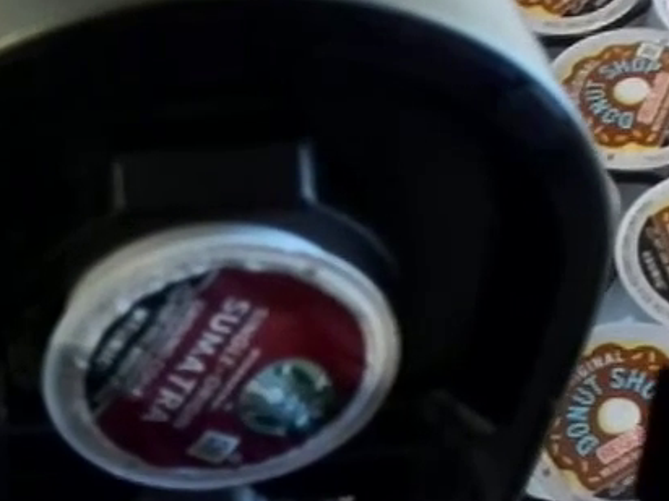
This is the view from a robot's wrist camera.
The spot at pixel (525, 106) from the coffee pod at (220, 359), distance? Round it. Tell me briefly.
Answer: Estimated: 0.05 metres.
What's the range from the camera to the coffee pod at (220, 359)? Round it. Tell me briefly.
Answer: I'd estimate 0.17 metres.
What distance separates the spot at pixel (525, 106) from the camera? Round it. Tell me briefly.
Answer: That's 0.16 metres.
